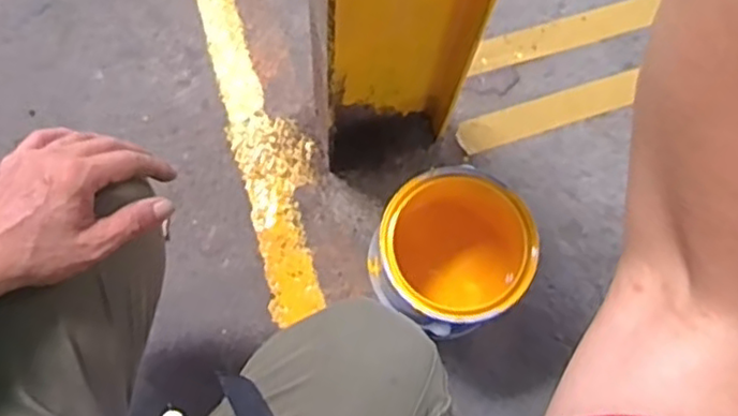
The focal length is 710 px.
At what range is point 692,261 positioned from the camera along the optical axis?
0.863 feet

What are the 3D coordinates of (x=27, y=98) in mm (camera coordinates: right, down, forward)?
(-447, -144, 931)

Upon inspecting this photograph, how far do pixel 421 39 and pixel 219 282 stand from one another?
0.392 m

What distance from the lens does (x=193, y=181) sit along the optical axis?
35.89 inches

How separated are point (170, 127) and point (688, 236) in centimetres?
77.6

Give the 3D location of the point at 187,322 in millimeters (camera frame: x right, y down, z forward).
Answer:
(-223, 140, 873)

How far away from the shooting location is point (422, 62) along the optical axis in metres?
0.771

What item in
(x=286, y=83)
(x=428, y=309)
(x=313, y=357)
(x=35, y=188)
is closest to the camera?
(x=35, y=188)

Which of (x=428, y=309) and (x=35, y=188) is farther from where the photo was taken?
(x=428, y=309)

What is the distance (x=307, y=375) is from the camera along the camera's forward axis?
54.2 centimetres

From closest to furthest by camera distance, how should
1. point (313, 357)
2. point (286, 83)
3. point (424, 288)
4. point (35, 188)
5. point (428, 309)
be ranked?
point (35, 188) < point (313, 357) < point (428, 309) < point (424, 288) < point (286, 83)

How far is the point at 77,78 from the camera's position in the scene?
94.3 cm

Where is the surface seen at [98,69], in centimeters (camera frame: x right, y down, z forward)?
(-36.2, -18.5, 95.0)

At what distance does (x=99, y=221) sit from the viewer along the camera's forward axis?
0.489m

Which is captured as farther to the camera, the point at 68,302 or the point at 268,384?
the point at 268,384

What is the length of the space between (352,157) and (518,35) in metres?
0.295

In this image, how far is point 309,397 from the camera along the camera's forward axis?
53.4 centimetres

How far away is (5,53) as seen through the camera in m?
0.948

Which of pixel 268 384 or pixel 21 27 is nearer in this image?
pixel 268 384

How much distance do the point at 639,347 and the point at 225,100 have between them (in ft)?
2.515

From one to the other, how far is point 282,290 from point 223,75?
0.301m

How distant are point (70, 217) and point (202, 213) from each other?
43.3cm

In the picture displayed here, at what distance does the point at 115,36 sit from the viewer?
966 mm
